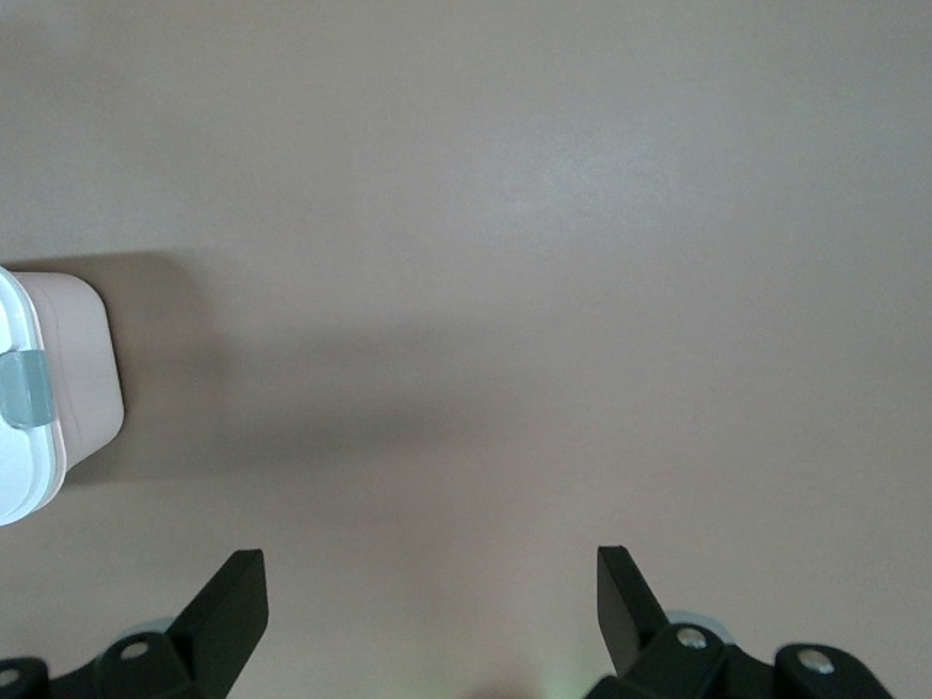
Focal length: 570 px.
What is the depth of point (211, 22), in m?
0.56
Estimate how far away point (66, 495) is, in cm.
66.7
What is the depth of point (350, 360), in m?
0.62
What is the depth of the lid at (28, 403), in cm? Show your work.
Real size ~ 19.7 cm
Opposite edges: (28, 297), (28, 513)
Size in pixels = 513 - 297 = 216 px
Depth = focal length * real size / size in pixels = 570 * 19.7 / 216 = 52.0 cm
